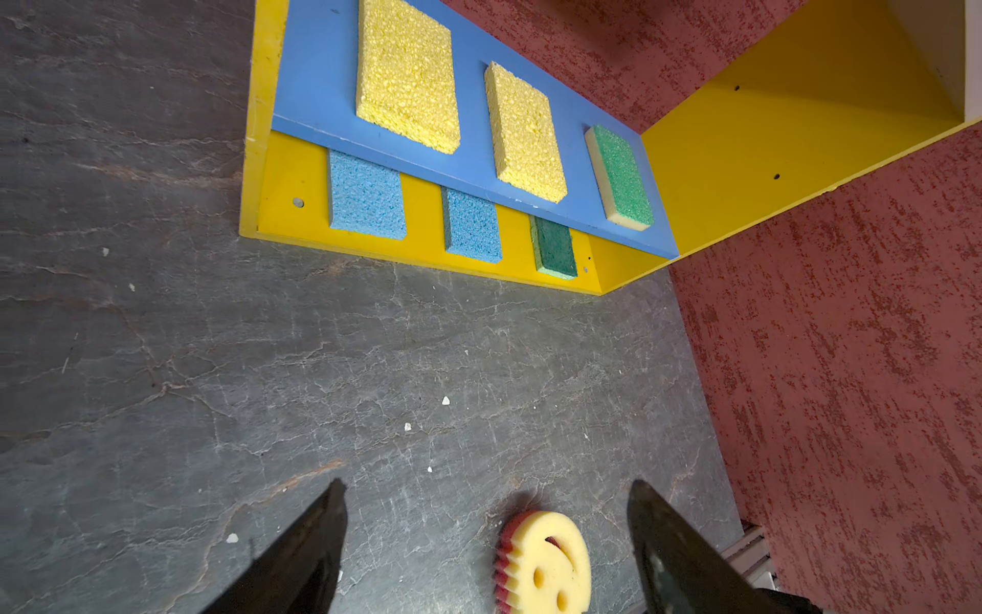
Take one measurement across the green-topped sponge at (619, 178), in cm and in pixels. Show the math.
True span ≈ 12.3 cm
Opposite edges: (606, 129), (633, 229)
Span in pixels = √((633 - 606)² + (229 - 129)²) = 104 px
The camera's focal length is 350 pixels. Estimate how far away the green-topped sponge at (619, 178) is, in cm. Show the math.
Distance = focal length · true span / span in pixels = 350 · 12.3 / 104 = 41.4 cm
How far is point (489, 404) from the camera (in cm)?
39.5
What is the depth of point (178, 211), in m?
0.281
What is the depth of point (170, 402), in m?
0.242
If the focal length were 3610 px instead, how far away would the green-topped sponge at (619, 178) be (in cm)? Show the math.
Distance = focal length · true span / span in pixels = 3610 · 12.3 / 104 = 427.0 cm
